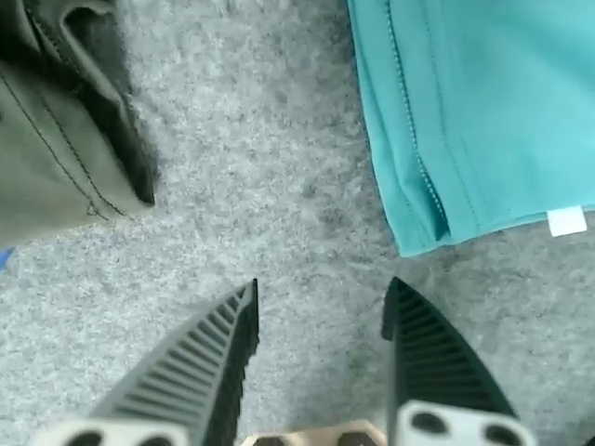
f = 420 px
Taking depth into account, the spot at pixel (309,242) and the crumpled olive shirt at pixel (57,120) are four inches apart.
The direct distance between the spot at pixel (204,20) and the spot at pixel (367,226) works out to four inches.
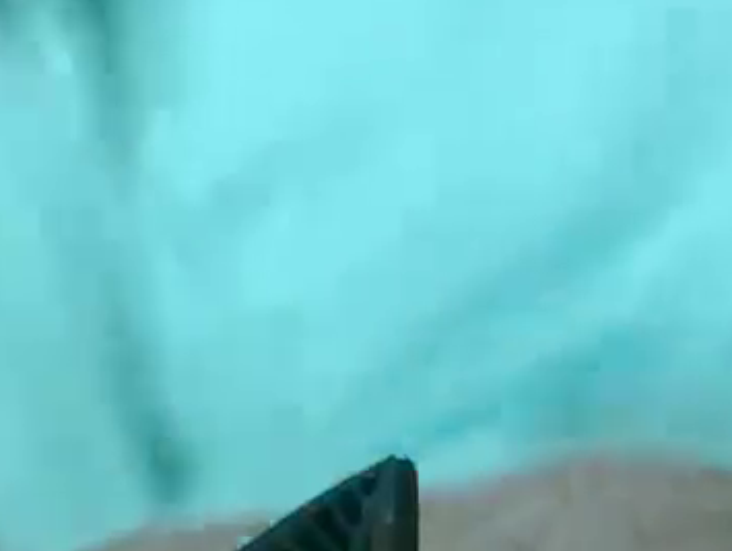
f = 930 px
Taking depth into account, the spot at pixel (184,360) and the spot at pixel (407,242) are two inches apart.
The direct distance between the spot at pixel (464,490) and the spot at pixel (673,1) works out to four inches.
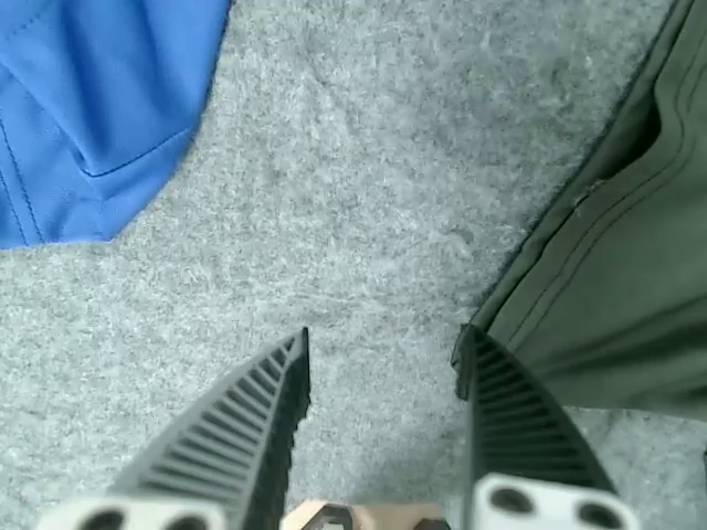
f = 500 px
Taking depth into account, the spot at pixel (203,426) and the blue shirt at pixel (88,99) are four inches apart.
The direct distance between the spot at pixel (520,275) and the spot at pixel (263,148) works out to five inches.
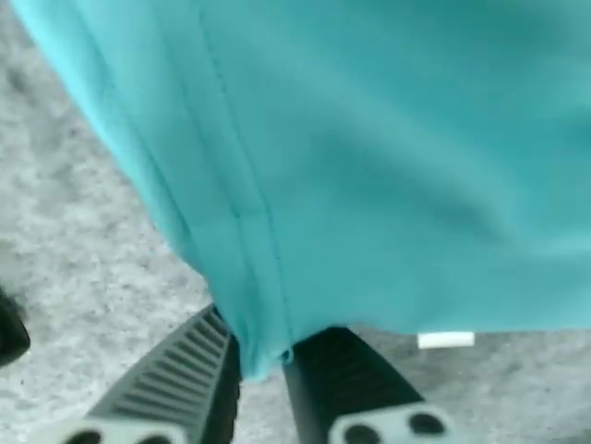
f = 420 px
Taking depth into account, the spot at pixel (117,362) and the spot at pixel (148,62) are four inches apart.
